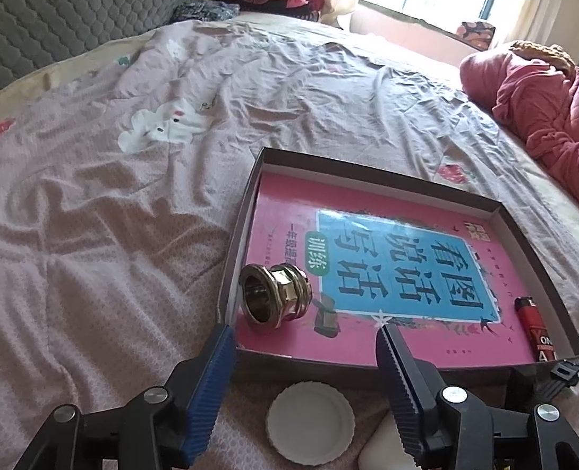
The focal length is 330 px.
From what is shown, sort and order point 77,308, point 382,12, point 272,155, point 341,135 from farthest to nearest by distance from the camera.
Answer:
point 382,12
point 341,135
point 272,155
point 77,308

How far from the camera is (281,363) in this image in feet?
0.536

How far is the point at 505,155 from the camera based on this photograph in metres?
0.579

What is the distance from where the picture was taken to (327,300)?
0.233m

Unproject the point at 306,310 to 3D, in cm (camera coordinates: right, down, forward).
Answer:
(1.0, 4.8, 20.2)

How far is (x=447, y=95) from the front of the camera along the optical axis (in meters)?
0.783

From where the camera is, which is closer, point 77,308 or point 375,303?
point 77,308

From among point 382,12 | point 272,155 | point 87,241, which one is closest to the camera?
point 87,241

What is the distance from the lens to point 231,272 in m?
0.211

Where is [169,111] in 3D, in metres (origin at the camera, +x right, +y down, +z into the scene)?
(-0.168, -0.172, 0.412)

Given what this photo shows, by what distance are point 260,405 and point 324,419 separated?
0.126 feet

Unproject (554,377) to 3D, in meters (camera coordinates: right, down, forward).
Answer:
(0.176, 0.095, 0.149)

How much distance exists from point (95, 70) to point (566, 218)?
962 millimetres

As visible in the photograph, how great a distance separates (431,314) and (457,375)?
0.226 feet

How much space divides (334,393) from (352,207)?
19.7cm

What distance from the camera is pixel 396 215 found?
0.331 m

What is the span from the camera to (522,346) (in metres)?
0.223

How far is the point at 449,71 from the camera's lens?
3.976 ft

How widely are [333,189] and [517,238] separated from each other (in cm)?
22.5

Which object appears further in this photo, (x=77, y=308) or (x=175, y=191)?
(x=175, y=191)

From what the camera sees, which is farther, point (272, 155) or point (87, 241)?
point (272, 155)

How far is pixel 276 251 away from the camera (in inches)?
10.27

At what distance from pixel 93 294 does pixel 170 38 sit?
67.1 centimetres
